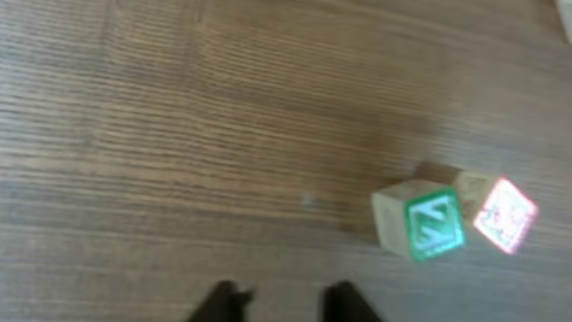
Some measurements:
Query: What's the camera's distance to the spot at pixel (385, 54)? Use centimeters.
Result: 23.7 centimeters
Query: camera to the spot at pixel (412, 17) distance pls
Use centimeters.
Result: 24.0 centimeters
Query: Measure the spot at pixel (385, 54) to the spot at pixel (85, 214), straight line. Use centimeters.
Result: 16.4 centimeters
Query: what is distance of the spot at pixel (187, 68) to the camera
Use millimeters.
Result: 209 millimeters
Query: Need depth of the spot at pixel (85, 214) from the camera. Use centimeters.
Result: 20.1 centimeters
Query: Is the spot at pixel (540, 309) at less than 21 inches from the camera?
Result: yep
